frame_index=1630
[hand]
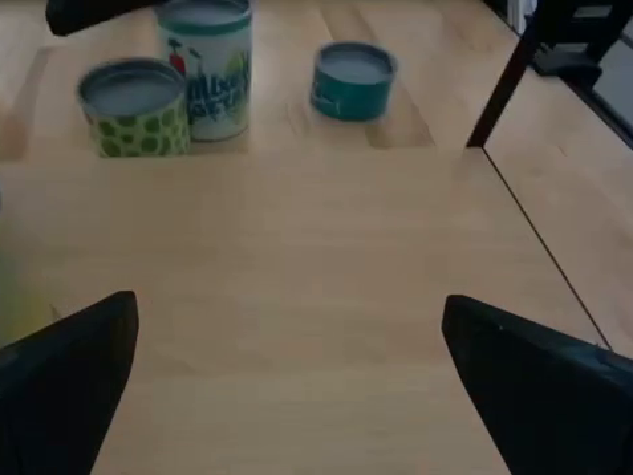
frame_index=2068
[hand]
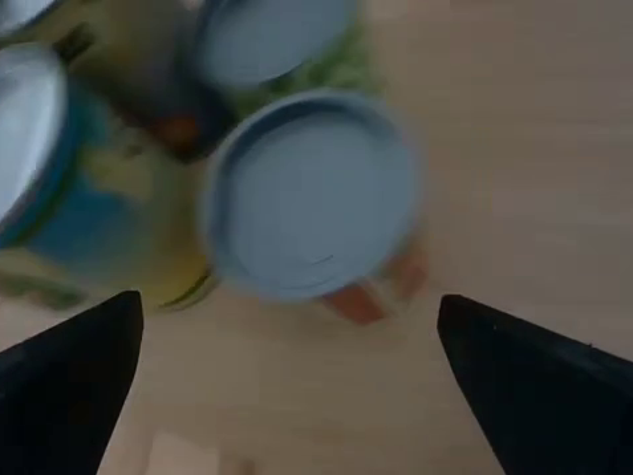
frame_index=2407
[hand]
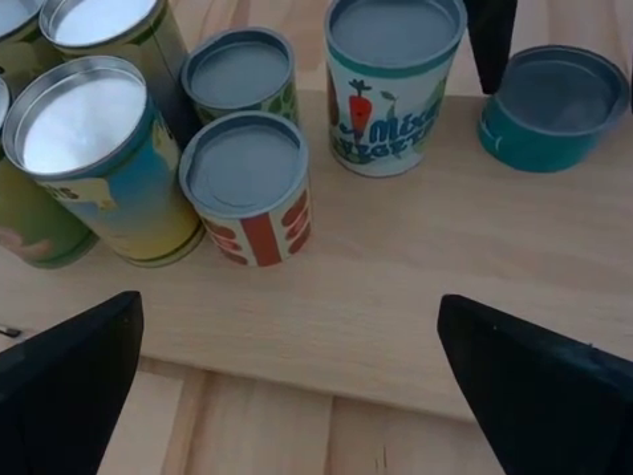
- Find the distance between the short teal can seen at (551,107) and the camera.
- 23.1 cm
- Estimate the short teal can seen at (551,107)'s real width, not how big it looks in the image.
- 5.8 cm
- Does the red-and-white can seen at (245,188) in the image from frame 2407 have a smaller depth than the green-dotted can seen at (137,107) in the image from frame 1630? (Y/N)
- Y
